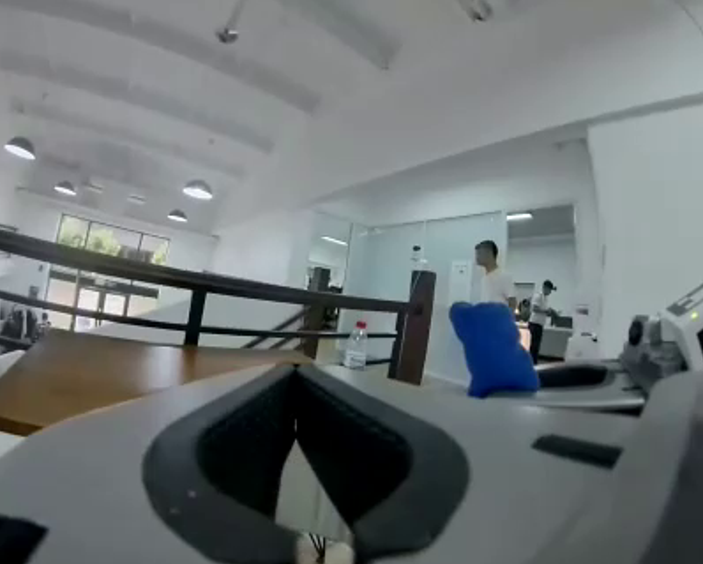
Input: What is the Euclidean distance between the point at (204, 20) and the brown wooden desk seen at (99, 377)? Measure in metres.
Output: 3.37 metres.
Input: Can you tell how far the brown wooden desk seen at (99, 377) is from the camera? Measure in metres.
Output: 0.45 metres.
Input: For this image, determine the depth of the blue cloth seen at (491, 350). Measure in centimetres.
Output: 18 centimetres.
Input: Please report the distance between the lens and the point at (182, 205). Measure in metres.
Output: 4.96 metres.
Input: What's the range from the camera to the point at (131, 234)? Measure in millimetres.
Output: 4447 millimetres.
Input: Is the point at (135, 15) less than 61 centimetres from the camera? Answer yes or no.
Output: No.
